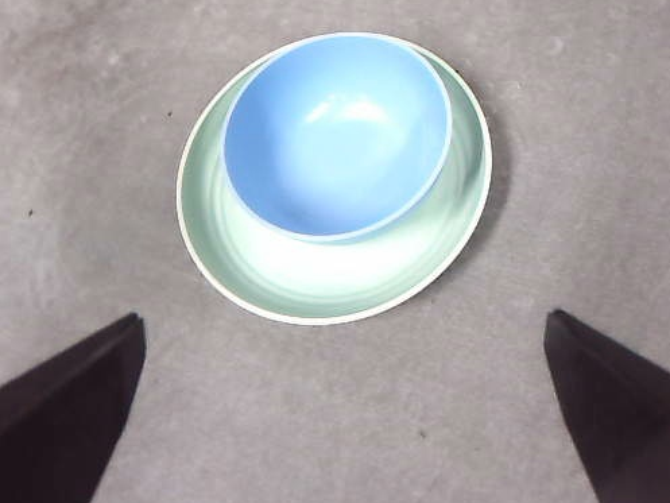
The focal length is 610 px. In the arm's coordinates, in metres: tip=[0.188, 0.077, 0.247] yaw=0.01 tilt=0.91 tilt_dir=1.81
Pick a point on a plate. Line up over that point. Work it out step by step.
Plate: at (341, 260)
Where the gripper would land: (464, 451)
Offset right in the picture ≈ -0.063 m
Offset up in the picture ≈ 0.107 m
Picture right, in the arm's axes = (cos(yaw), sin(yaw)) = (cos(0.01), sin(0.01)) = (1.000, 0.010)
Picture up, in the arm's axes = (-sin(yaw), cos(yaw)) = (-0.010, 1.000)
Move = offset right × picture right + offset up × picture up = -0.063 × (1.000, 0.010) + 0.107 × (-0.010, 1.000) = (-0.064, 0.106) m
Target = tip + move = (0.188, 0.077) + (-0.064, 0.106) = (0.124, 0.183) m
Distance to move = √((-0.064)² + 0.106²) = 0.124 m
Lined up before moving (within 0.02 m)? 0.124 ≥ 0.02, so no
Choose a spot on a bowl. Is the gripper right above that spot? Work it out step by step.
Bowl: at (339, 136)
Where the gripper would land: (464, 451)
Offset right in the picture ≈ -0.065 m
Offset up in the picture ≈ 0.196 m
Picture right, in the arm's axes = (cos(yaw), sin(yaw)) = (cos(0.01), sin(0.01)) = (1.000, 0.010)
Picture up, in the arm's axes = (-sin(yaw), cos(yaw)) = (-0.010, 1.000)
Move = offset right × picture right + offset up × picture up = -0.065 × (1.000, 0.010) + 0.196 × (-0.010, 1.000) = (-0.067, 0.195) m
Target = tip + move = (0.188, 0.077) + (-0.067, 0.195) = (0.121, 0.272) m
Distance to move = √((-0.067)² + 0.195²) = 0.206 m
Lined up (within 0.02 m)? 0.206 ≥ 0.02, so no
